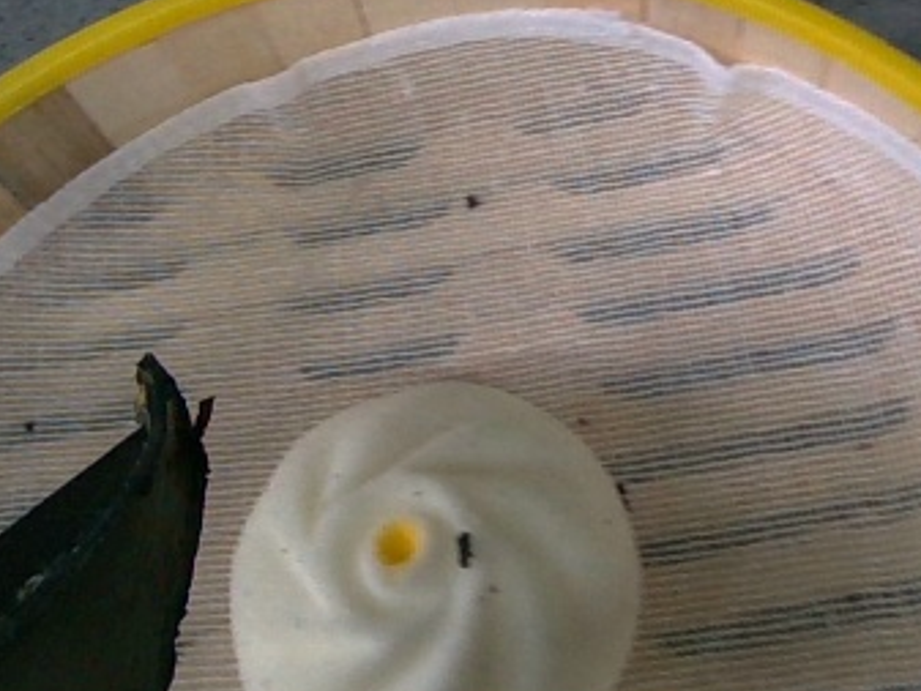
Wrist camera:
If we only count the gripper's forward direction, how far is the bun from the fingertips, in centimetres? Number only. 1.4
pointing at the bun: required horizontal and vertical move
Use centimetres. left: 2.2 and down: 3.7
